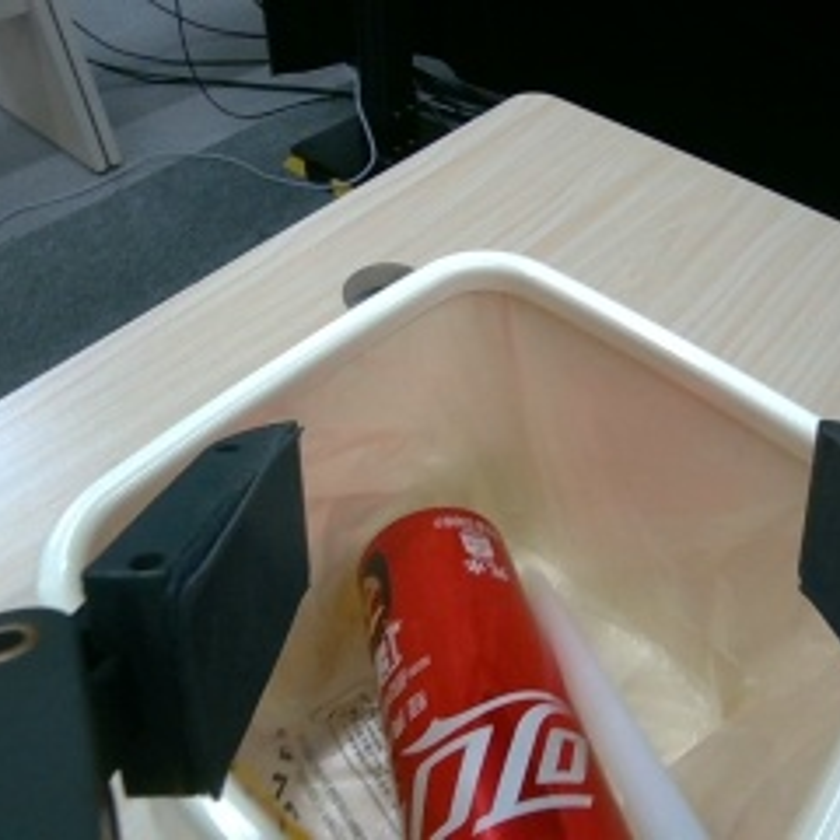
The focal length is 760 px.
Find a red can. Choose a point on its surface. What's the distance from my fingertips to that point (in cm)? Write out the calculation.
Where the fingertips would meet: at (565, 470), depth ≈ 11.4 cm
Red can: at (498, 771), depth ≈ 18.2 cm
Ahead = object depth - fingertip depth = 18.2 - 11.4 = 6.8 cm
Right of the fingertips ≈ -1.0 cm
Down from the fingertips ≈ 7.7 cm
Total distance = √(ahead² + right² + down²) = √(6.8² + (-1.0)² + 7.7²) = 10.3 cm
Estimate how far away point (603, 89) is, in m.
1.23
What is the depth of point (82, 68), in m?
1.44
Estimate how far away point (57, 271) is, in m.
1.37
